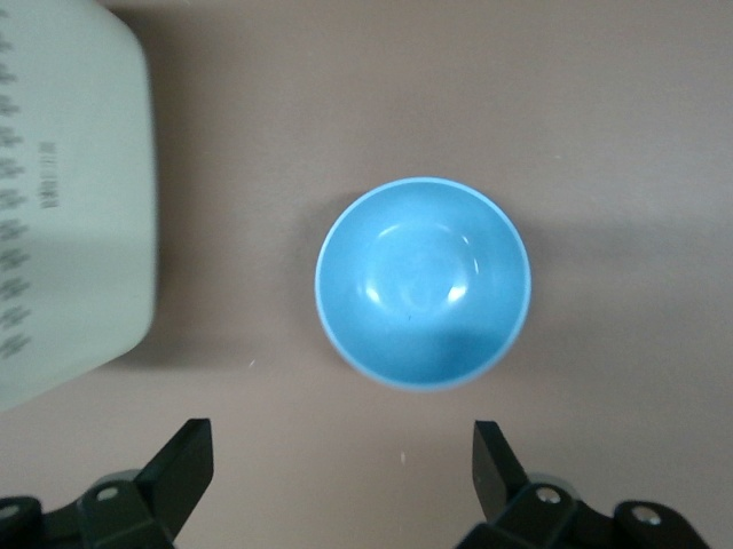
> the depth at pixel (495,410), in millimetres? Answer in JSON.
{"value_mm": 340}
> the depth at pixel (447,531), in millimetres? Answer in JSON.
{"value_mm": 352}
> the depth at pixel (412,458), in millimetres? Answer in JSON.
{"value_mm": 346}
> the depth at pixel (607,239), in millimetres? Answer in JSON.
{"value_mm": 321}
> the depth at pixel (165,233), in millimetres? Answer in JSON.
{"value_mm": 332}
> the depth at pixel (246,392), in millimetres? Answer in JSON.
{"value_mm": 345}
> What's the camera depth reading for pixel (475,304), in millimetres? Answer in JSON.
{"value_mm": 309}
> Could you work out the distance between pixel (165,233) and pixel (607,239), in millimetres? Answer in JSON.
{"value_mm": 327}
